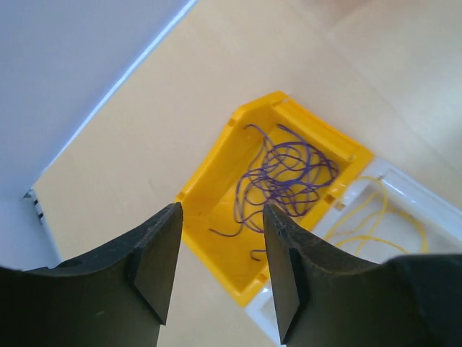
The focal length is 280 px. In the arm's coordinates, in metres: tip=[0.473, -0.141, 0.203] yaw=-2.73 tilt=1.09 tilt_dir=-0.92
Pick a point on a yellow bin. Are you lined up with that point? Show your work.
Yellow bin: at (206, 198)
Going straight down, the gripper lands at: (296, 214)
Offset right in the picture ~ -0.091 m
Offset up in the picture ~ 0.019 m
Picture right, in the arm's axes = (cos(yaw), sin(yaw)) = (cos(-2.73), sin(-2.73)) = (-0.916, -0.400)
Picture up, in the arm's axes = (-sin(yaw), cos(yaw)) = (0.400, -0.916)
Move = offset right * picture right + offset up * picture up = -0.091 * (-0.916, -0.400) + 0.019 * (0.400, -0.916) = (0.091, 0.019) m
Goal = tip + move = (0.473, -0.141) + (0.091, 0.019) = (0.564, -0.122) m
Distance to move = sqrt(0.091**2 + 0.019**2) = 0.093 m
Lined up (within 0.02 m)? 0.093 >= 0.02, so no
